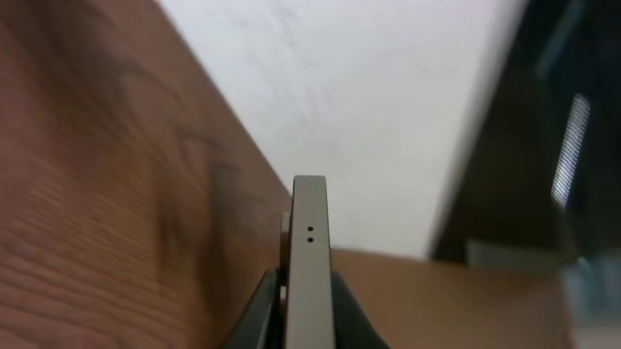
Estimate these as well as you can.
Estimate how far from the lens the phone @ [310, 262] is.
8.0 centimetres
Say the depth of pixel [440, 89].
40.5 centimetres
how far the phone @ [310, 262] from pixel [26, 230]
28.3 centimetres
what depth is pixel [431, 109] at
44.1 centimetres
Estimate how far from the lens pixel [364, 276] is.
113.3 centimetres
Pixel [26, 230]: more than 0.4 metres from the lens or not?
No
